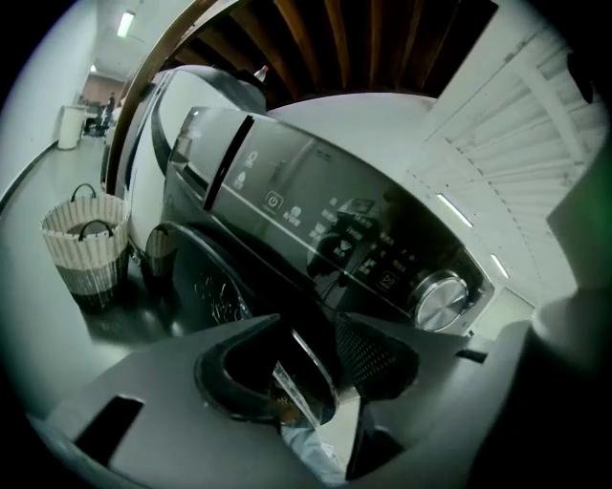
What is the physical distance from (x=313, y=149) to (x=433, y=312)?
191mm

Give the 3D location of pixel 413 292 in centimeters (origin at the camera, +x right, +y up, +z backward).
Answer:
(10.4, -4.8, -11.8)

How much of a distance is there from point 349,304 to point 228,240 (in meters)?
0.158

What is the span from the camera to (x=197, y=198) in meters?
0.171

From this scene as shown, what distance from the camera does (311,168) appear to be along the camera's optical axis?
0.126 metres

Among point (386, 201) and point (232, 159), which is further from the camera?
point (232, 159)

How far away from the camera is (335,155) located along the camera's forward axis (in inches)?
4.66

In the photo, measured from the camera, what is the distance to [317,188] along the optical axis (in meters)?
0.127

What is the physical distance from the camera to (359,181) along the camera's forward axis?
0.384 ft

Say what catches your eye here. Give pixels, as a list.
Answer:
- silver knob (441,298)

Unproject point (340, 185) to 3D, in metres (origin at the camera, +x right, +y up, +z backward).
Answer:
(0.030, 0.052, -0.121)

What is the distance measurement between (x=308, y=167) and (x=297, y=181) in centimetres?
1.7

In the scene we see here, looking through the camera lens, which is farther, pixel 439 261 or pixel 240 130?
pixel 240 130

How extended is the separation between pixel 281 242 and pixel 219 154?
5.43 inches

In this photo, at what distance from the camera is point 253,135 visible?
0.441 ft

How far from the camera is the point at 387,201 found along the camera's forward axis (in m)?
0.114

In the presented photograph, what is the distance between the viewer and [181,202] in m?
0.188
